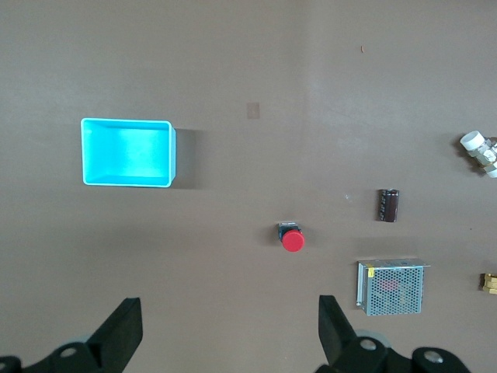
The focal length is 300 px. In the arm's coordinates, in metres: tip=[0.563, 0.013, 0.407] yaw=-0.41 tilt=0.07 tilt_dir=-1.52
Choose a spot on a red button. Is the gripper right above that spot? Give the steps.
Red button: pixel (293, 240)
Where the gripper would land: (239, 190)
Offset right in the picture ≈ 0.093 m
Offset up in the picture ≈ -0.078 m
Picture right, in the arm's axes = (cos(yaw), sin(yaw)) = (cos(-0.41), sin(-0.41)) = (0.917, -0.399)
Picture up, in the arm's axes = (-sin(yaw), cos(yaw)) = (0.399, 0.917)
Move = offset right * picture right + offset up * picture up = 0.093 * (0.917, -0.399) + (-0.078) * (0.399, 0.917) = (0.054, -0.109) m
New position = tip + move = (0.563, 0.013) + (0.054, -0.109) = (0.617, -0.096) m
Length of the move = sqrt(0.054^2 + (-0.109)^2) = 0.122 m
Lined up (within 0.02 m)? 0.122 >= 0.02, so no
